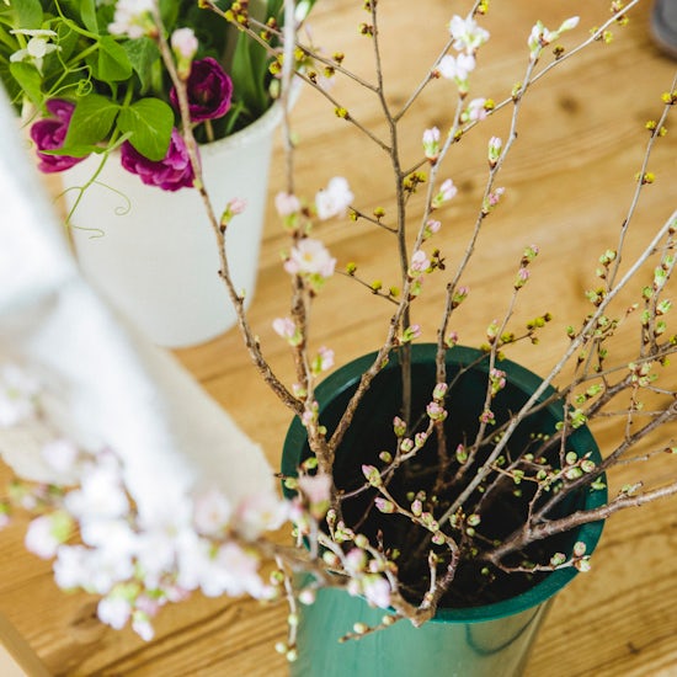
**What gripper opening do I need for the green leaf at (148, 127)?**
1.6 in

**How wide does the hand have to open to take the purple flower at (164, 168)?**
2.4 in

**Planning a pinch grasp on the teal vase rim: how wide is it?**
8.5 in

**Could a parallel gripper set to 5 in close around the white ceramic vase at (175, 238)?**
nope

**I need the width of the white blossom at (310, 259).**
1.0 in

**Identify whichever of the purple flower at (164, 168) and the white blossom at (310, 259) lies farther from the camera.**
the purple flower

